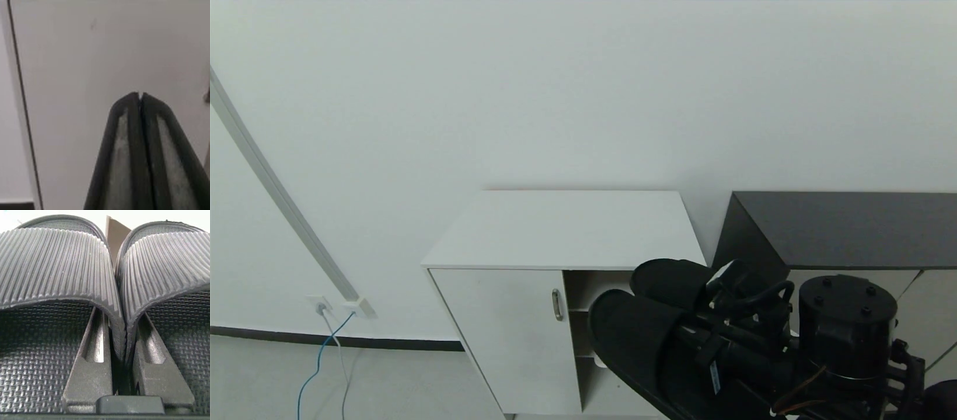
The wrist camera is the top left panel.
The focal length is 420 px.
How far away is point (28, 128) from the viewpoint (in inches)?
17.49

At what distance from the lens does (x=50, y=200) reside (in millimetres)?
528

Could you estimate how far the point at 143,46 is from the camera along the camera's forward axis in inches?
15.49

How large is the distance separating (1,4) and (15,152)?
1.665ft

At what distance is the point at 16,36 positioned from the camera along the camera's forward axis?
1.217 feet

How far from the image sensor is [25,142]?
453 mm

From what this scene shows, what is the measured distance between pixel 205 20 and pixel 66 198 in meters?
0.282

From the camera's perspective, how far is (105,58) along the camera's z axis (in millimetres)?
397

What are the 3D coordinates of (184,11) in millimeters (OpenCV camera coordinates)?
(71, -83, 375)

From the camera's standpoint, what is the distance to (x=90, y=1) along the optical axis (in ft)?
1.176

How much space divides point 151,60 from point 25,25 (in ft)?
0.401

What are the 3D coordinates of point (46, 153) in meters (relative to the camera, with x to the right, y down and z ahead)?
(-0.067, 0.056, 0.471)

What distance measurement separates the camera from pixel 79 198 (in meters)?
0.530

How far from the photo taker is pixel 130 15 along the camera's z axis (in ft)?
1.218

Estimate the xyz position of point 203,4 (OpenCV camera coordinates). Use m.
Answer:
(0.087, -0.089, 0.372)
